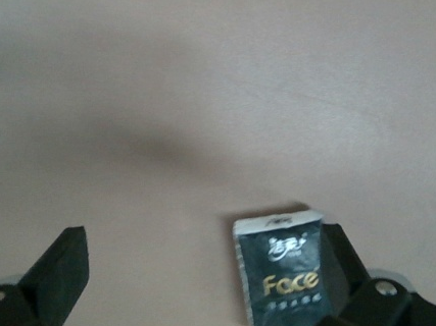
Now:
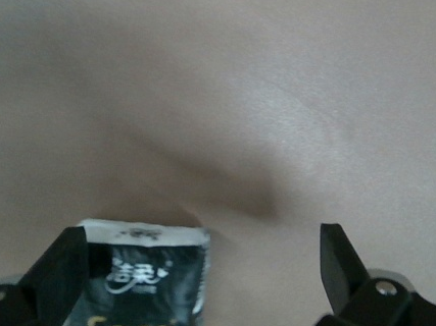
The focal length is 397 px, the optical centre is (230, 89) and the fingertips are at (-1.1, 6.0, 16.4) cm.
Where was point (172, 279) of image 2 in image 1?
[309, 244]
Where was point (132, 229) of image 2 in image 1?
[272, 219]
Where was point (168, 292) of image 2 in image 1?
[309, 252]
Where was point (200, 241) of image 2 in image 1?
[319, 217]
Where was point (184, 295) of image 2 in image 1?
[317, 252]
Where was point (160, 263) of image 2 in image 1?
[300, 235]
